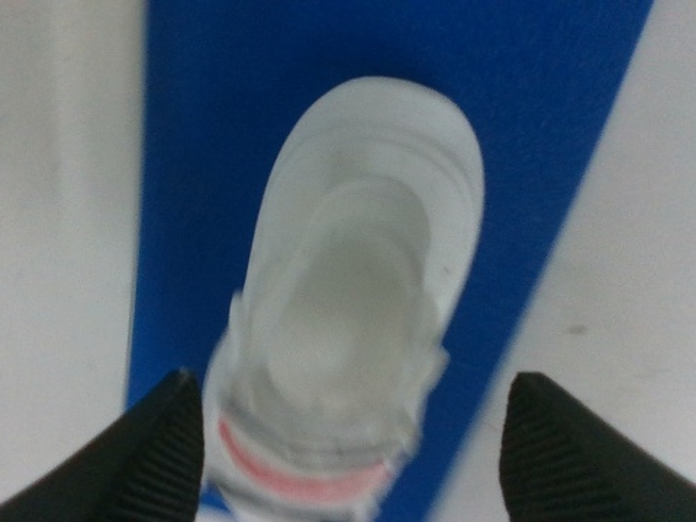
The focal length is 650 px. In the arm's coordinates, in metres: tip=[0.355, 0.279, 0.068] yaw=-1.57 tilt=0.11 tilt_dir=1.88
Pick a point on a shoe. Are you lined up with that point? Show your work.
Shoe: at (345, 348)
Spot straight below the gripper: (354, 317)
Offset right in the picture ≈ -0.002 m
Offset up in the picture ≈ -0.009 m
Picture right, in the arm's axes = (cos(yaw), sin(yaw)) = (cos(-1.57), sin(-1.57)) = (0.001, -1.000)
Picture up, in the arm's axes = (-sin(yaw), cos(yaw)) = (1.000, 0.001)
Move = offset right × picture right + offset up × picture up = -0.002 × (0.001, -1.000) + (-0.009) × (1.000, 0.001) = (-0.009, 0.002) m
Goal = tip + move = (0.355, 0.279) + (-0.009, 0.002) = (0.346, 0.281) m
Length of the move = √((-0.009)² + 0.002²) = 0.009 m
Lined up (within 0.02 m)? 0.009 < 0.02, so yes
